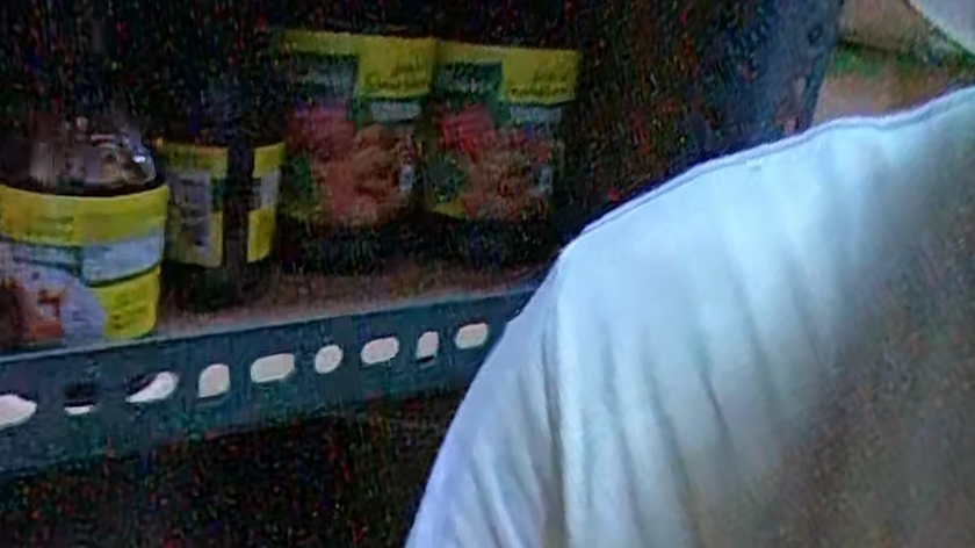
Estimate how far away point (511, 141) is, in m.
0.415
